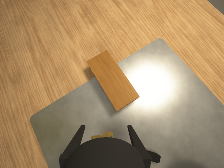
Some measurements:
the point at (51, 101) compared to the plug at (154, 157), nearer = plug at (154, 157)
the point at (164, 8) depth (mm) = 328
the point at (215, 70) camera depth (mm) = 271
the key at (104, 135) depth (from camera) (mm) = 242
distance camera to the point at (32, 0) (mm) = 365
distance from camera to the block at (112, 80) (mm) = 241
